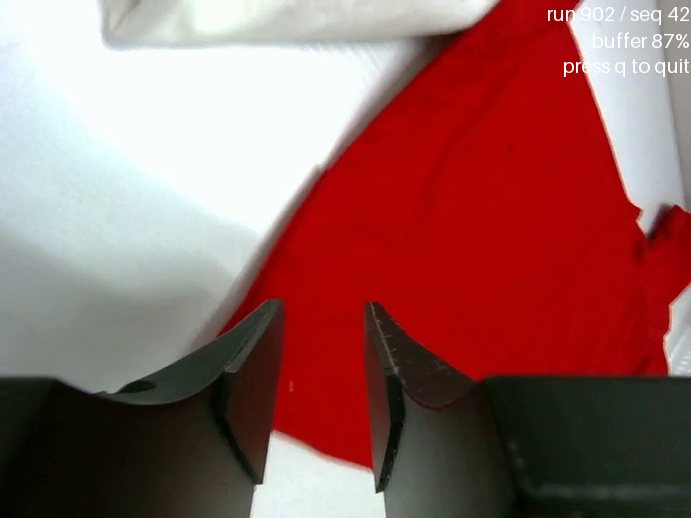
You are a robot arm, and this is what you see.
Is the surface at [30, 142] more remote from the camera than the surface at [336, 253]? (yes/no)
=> No.
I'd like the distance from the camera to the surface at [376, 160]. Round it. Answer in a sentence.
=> The distance from the camera to the surface at [376, 160] is 22 cm.
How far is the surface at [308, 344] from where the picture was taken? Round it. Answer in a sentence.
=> The depth of the surface at [308, 344] is 23 cm.
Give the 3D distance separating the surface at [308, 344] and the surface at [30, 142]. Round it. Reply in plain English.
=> Straight-line distance, the surface at [308, 344] to the surface at [30, 142]: 15 cm.
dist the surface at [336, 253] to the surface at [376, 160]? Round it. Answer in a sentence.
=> As the crow flies, the surface at [336, 253] to the surface at [376, 160] is 5 cm.
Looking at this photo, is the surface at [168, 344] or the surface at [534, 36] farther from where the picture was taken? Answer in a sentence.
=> Of the surface at [168, 344] and the surface at [534, 36], the one sitting further away is the surface at [534, 36].
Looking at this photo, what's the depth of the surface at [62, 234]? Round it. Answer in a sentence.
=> The surface at [62, 234] lies at roughly 15 cm from the camera.
